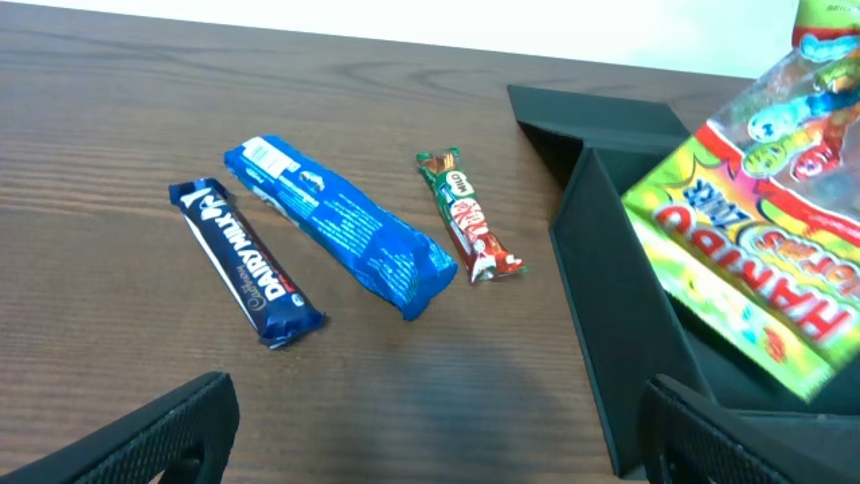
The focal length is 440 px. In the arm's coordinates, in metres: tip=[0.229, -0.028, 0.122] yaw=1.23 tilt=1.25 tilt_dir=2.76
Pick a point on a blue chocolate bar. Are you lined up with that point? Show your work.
Blue chocolate bar: pixel (401, 266)
Where the gripper would land, going straight down: below the picture
Gap right in the picture ≈ -0.006 m
Gap up in the picture ≈ 0.127 m
Picture right, in the arm's axes = (cos(yaw), sin(yaw)) = (cos(1.23), sin(1.23)) = (0.334, 0.942)
Picture up, in the arm's axes = (-sin(yaw), cos(yaw)) = (-0.942, 0.334)
Move = gap right × picture right + gap up × picture up = -0.006 × (0.334, 0.942) + 0.127 × (-0.942, 0.334) = (-0.122, 0.037) m
New position = tip + move = (0.229, -0.028) + (-0.122, 0.037) = (0.107, 0.009) m
Distance to move = √((-0.122)² + 0.037²) = 0.127 m
Lined up (within 0.02 m)? 0.127 ≥ 0.02, so no
